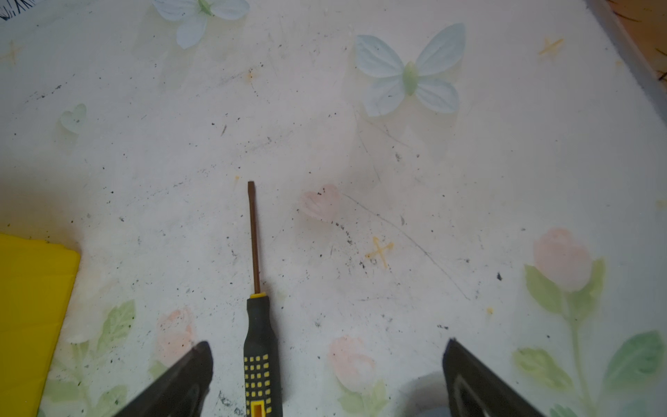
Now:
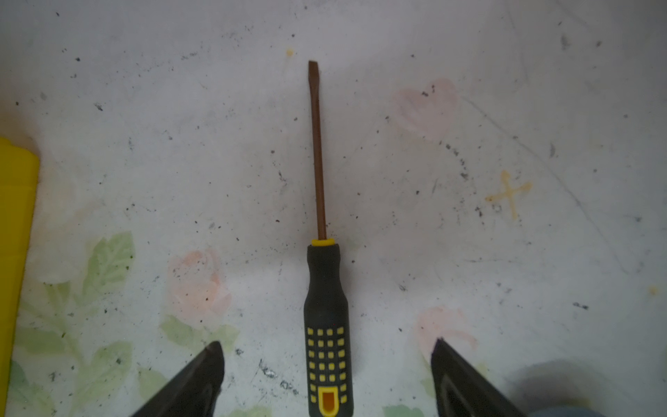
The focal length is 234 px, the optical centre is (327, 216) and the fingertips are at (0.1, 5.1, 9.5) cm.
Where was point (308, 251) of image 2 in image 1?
[247, 302]
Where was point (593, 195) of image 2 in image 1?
[434, 247]
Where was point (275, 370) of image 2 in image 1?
[230, 399]
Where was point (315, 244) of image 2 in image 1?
[252, 297]
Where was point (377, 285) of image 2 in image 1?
[300, 324]
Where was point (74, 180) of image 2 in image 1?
[101, 267]
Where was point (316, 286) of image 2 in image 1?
[251, 326]
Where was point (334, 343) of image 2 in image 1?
[261, 366]
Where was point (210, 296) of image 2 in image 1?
[185, 343]
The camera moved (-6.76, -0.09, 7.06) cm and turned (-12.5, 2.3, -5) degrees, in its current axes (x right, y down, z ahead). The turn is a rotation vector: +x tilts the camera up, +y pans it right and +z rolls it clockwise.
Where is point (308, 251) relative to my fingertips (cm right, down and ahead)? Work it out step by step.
Match in image 1: (247, 302)
Lens distortion: small
Corrected for the turn = (247, 302) rotated by (12.5, -2.3, 5) degrees = (236, 241)
Disparity in x = 236 - 308 = -72 px
Pixels from centre = 236 - 327 = -91 px
Depth = (focal length × move right - pixels from centre × move ahead) / disparity = (234 × (-6.76) - (-91) × 7.06) / (-72) = (-1581.84 - (-642.46)) / (-72) = -939.38 / (-72) = 13.0 cm
Right of the camera ≈ -1.1 cm
Down from the camera ≈ 1.8 cm
From the fingertips = (right, down, depth) - fingertips = (-1.1, 1.8, 13.0) - (0.1, 5.1, 9.5) = (-1.2, -3.3, 3.5) cm
Would the fingertips close on that exact spot? no
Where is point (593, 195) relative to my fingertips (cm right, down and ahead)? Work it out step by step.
Match in image 1: (434, 247)
Lens distortion: small
Corrected for the turn = (434, 247) rotated by (12.5, -2.3, 5) degrees = (421, 204)
Disparity in x = 421 - 593 = -172 px
Pixels from centre = 421 - 327 = 94 px
Depth = (focal length × move right - pixels from centre × move ahead) / disparity = (234 × (-6.76) - 94 × 7.06) / (-172) = (-1581.84 - 663.64) / (-172) = -2245.48 / (-172) = 13.1 cm
Right of the camera = (x - centre x) × depth / focal length = (593 - 327) × 13.1 / 234 = 14.9 cm
Down from the camera = (y - centre y) × depth / focal length = (195 - 216) × 13.1 / 234 = -1.2 cm
From the fingertips = (right, down, depth) - fingertips = (14.9, -1.2, 13.1) - (0.1, 5.1, 9.5) = (14.8, -6.3, 3.6) cm
Would the fingertips close on that exact spot? no
